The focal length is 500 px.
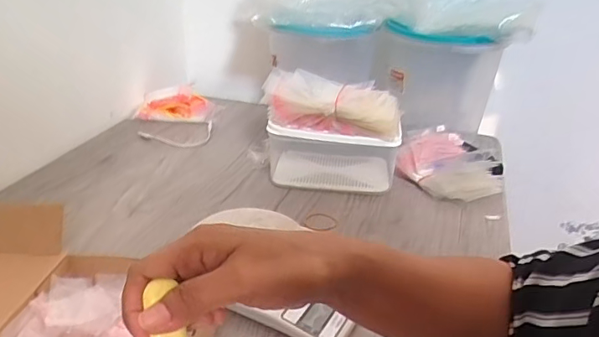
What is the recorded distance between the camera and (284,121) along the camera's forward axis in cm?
68.5

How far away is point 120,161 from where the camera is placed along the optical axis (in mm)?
786

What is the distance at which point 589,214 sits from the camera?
1045 millimetres

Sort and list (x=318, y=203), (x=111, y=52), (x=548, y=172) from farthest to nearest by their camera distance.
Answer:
(x=111, y=52) > (x=548, y=172) > (x=318, y=203)

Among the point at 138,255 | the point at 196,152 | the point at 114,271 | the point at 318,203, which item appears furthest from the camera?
the point at 196,152

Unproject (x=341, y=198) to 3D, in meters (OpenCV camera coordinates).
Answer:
(0.061, 0.043, 0.723)

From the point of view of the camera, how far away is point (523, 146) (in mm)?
1028

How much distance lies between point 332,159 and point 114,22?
2.237 ft

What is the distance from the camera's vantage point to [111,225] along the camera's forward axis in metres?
0.638

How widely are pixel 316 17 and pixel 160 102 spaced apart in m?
0.340

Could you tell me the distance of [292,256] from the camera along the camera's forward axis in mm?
284

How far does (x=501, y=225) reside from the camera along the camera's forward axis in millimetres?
671

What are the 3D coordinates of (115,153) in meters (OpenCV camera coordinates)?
(-0.296, -0.024, 0.804)

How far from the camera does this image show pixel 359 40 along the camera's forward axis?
33.31 inches

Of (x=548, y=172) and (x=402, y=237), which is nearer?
(x=402, y=237)

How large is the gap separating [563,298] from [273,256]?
21.3 cm

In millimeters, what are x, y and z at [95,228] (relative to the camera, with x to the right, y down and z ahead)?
(-259, 76, 636)

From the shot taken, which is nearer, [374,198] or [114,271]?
[114,271]

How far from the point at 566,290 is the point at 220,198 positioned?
48.6 cm

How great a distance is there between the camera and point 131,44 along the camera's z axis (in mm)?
1175

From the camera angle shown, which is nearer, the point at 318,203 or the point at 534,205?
the point at 318,203

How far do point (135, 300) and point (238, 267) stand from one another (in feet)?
0.208

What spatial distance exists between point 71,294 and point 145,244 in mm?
164
